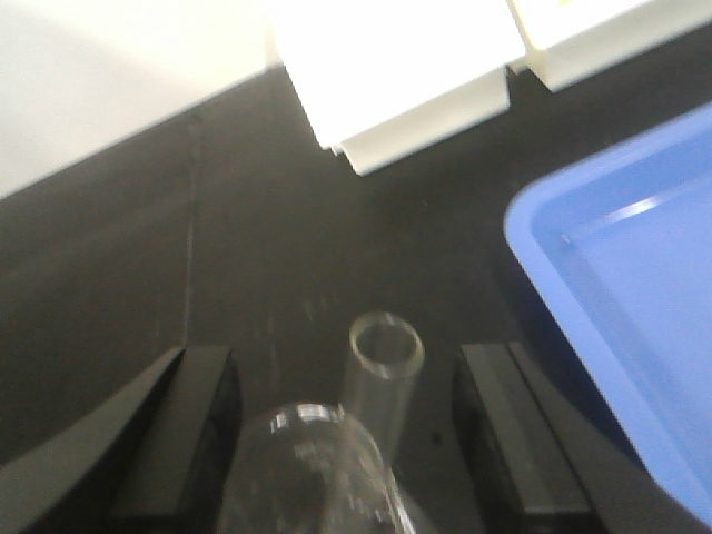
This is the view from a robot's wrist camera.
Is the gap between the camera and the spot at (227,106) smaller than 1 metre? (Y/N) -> Y
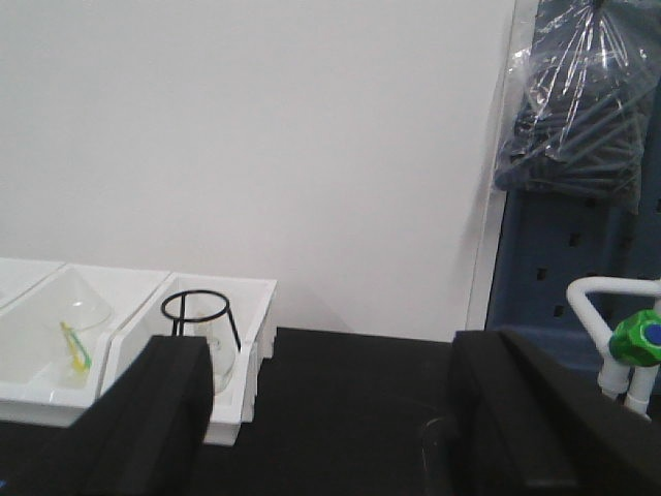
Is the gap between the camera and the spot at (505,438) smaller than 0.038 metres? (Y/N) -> N
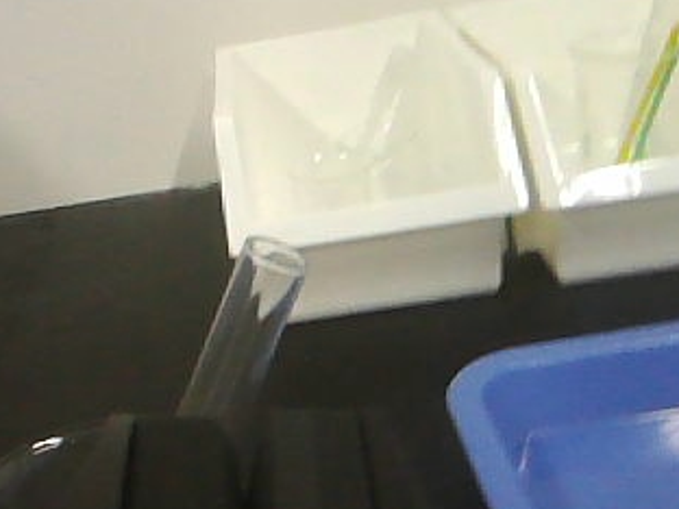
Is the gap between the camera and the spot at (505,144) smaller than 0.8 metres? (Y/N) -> Y
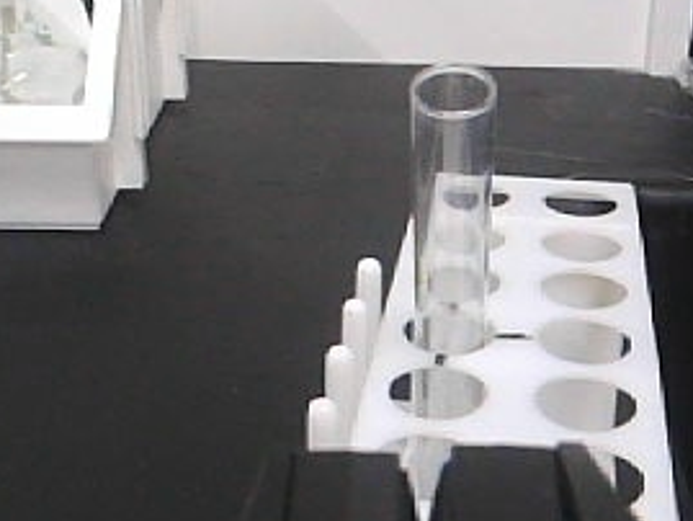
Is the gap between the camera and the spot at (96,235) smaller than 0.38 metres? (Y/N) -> N
